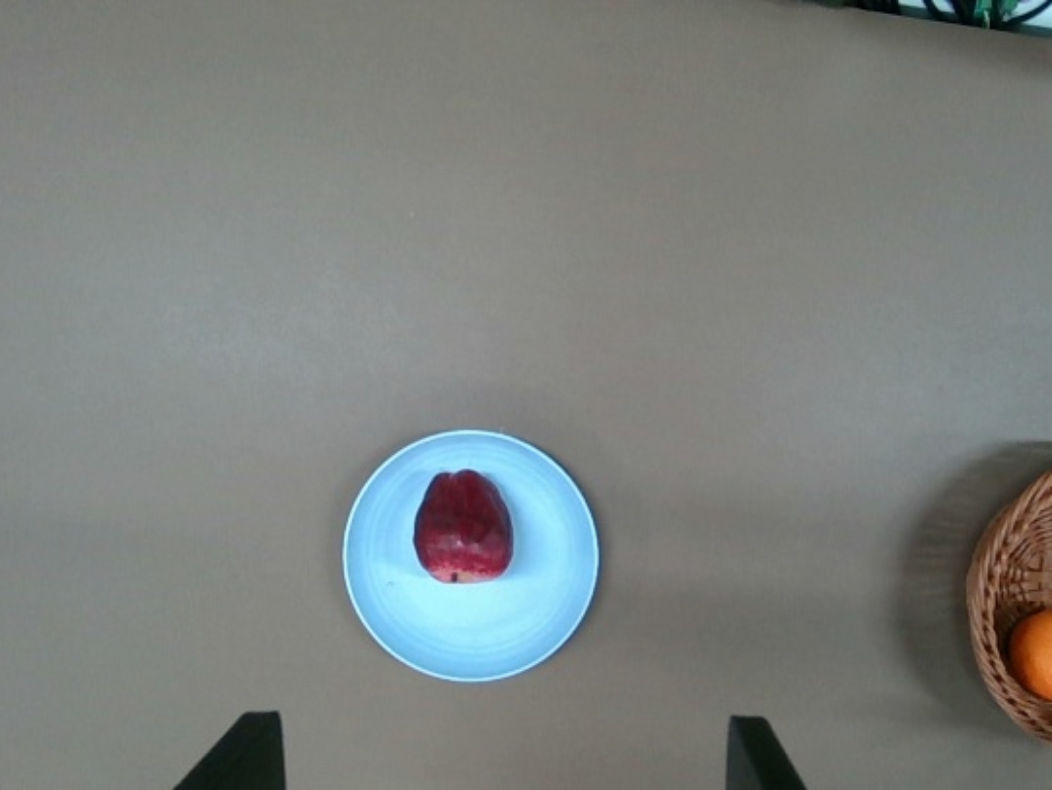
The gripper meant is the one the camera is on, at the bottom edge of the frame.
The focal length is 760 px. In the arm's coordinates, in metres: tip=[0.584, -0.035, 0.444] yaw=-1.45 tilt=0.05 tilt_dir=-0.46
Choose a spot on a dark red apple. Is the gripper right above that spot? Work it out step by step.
Dark red apple: at (461, 534)
Where the gripper would land: (526, 528)
Error right in the picture ~ -0.045 m
Error up in the picture ~ 0.004 m
Picture right, in the arm's axes = (cos(yaw), sin(yaw)) = (cos(-1.45), sin(-1.45)) = (0.121, -0.993)
Picture up, in the arm's axes = (-sin(yaw), cos(yaw)) = (0.993, 0.121)
Move = error right * picture right + error up * picture up = -0.045 * (0.121, -0.993) + 0.004 * (0.993, 0.121) = (-0.001, 0.045) m
Goal = tip + move = (0.584, -0.035) + (-0.001, 0.045) = (0.583, 0.010) m
Length of the move = sqrt((-0.001)**2 + 0.045**2) = 0.045 m
Lined up (within 0.02 m)? 0.045 >= 0.02, so no
